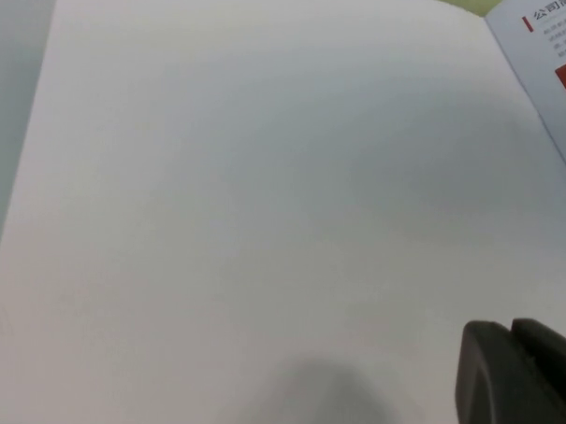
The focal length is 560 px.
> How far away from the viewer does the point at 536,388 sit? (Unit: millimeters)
It's roughly 83 millimeters from the lens.
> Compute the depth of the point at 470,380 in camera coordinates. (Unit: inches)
I'd say 4.2 inches.
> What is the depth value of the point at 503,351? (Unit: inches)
I'd estimate 3.7 inches.
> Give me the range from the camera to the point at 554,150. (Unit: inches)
The depth is 11.6 inches.
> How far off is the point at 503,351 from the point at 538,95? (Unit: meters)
About 0.253 meters, straight-line.
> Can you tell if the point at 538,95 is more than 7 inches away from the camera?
yes
